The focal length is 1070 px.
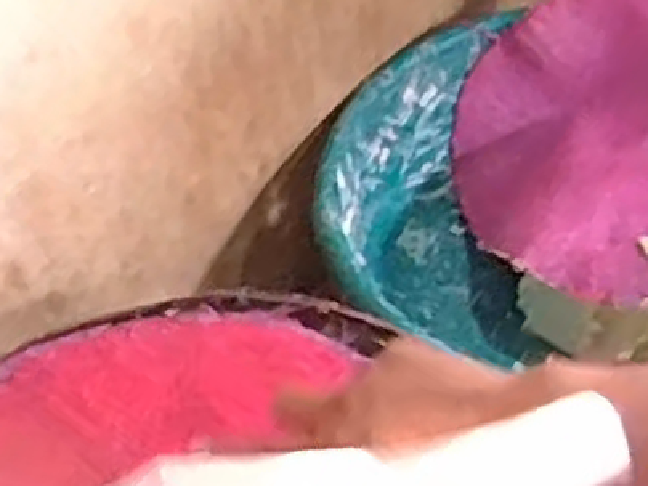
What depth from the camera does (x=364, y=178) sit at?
3.085 feet

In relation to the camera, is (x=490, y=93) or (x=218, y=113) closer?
(x=218, y=113)

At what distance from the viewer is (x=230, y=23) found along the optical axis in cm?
75.1

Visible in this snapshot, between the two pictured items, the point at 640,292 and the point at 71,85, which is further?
the point at 640,292

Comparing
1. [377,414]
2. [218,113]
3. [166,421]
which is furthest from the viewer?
[218,113]

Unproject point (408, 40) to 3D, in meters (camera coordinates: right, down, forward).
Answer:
(0.073, -0.176, 0.934)

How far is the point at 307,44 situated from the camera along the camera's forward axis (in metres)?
0.83

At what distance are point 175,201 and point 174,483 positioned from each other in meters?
0.48

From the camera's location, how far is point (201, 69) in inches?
29.78

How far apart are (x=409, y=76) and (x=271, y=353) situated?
406mm

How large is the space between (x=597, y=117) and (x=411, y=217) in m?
0.19

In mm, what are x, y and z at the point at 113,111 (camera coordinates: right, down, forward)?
(-137, -86, 693)

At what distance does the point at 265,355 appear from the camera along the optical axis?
612 millimetres

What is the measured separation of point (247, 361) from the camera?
60.8cm

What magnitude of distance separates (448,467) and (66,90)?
39.6 cm

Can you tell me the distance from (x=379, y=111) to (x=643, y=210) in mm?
235

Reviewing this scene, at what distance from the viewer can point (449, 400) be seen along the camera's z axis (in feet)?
1.57

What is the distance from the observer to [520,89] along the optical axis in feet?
3.21

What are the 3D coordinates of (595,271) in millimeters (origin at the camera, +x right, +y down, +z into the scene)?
(215, 23, 853)

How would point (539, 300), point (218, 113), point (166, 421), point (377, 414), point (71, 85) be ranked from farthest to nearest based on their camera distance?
1. point (539, 300)
2. point (218, 113)
3. point (71, 85)
4. point (166, 421)
5. point (377, 414)

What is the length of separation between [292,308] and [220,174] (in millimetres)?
219

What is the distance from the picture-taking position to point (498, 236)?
2.994 feet

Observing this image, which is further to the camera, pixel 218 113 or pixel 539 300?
pixel 539 300
